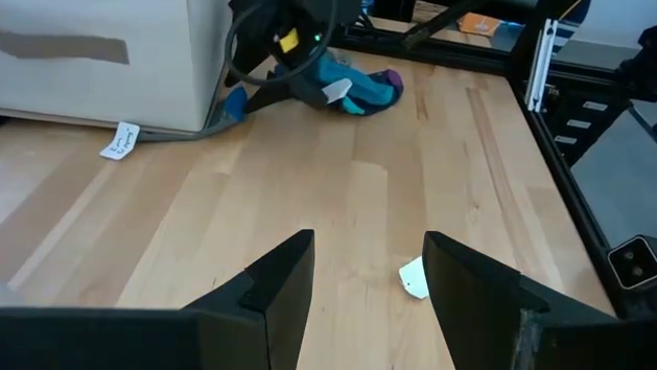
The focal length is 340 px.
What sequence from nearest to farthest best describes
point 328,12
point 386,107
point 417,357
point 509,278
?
point 509,278 → point 417,357 → point 328,12 → point 386,107

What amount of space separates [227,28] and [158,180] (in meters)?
0.246

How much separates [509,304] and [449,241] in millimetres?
35

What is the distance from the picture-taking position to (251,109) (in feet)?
1.453

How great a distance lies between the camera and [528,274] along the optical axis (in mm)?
355

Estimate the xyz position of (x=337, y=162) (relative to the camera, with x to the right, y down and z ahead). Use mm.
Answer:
(12, -29, 441)

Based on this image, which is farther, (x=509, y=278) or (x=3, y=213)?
(x=3, y=213)

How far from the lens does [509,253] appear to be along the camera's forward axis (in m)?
0.370

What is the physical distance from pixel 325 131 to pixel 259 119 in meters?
0.096

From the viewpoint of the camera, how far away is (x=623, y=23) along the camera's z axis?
2.480 meters

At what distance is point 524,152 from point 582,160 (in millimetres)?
383

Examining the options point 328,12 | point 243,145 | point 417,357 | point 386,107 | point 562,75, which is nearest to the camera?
point 417,357

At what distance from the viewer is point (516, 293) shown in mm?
64

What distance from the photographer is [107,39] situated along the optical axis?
1.082 ft

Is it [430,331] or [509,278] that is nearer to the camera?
[509,278]

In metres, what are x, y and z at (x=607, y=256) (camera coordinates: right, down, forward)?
(0.302, 0.077, 0.361)

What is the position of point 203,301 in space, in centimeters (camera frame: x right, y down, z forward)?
(-2.4, 2.2, 6.4)

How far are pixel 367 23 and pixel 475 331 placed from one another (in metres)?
0.714

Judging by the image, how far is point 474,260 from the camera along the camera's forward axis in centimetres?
8.1

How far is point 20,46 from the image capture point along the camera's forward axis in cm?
32.5

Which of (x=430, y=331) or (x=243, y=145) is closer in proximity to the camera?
(x=430, y=331)

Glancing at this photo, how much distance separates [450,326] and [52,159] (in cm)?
47.5

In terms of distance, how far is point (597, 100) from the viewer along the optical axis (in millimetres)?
672
